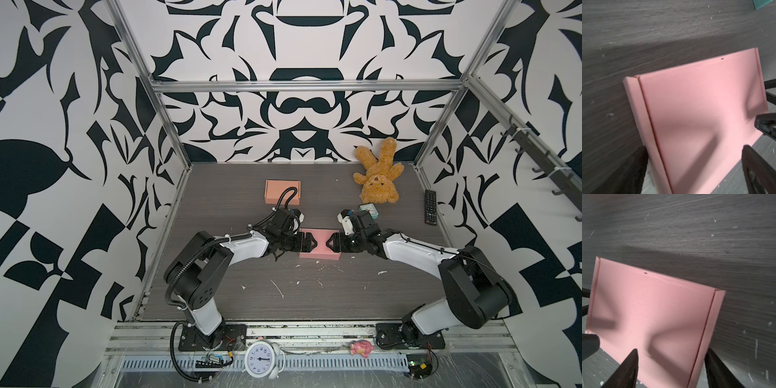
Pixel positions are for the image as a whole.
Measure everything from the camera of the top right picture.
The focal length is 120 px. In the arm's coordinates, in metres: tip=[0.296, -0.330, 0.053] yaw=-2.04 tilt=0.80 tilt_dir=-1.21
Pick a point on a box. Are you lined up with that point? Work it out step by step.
Box: pixel (699, 103)
Going straight down, the gripper lands at: (692, 153)
Offset right in the picture ≈ 0.006 m
Offset up in the picture ≈ 0.037 m
Picture right, in the arm's axes = (cos(yaw), sin(yaw)) = (cos(-2.04), sin(-2.04)) = (-0.452, -0.892)
Picture up, in the arm's axes = (-sin(yaw), cos(yaw)) = (0.892, -0.452)
Move = offset right × picture right + offset up × picture up = 0.006 × (-0.452, -0.892) + 0.037 × (0.892, -0.452) = (0.030, -0.022) m
Target = tip + move = (0.296, -0.330) + (0.030, -0.022) = (0.326, -0.352) m
Length of the move = √(0.030² + (-0.022)²) = 0.037 m
Lined up (within 0.02 m)? 0.037 ≥ 0.02, so no
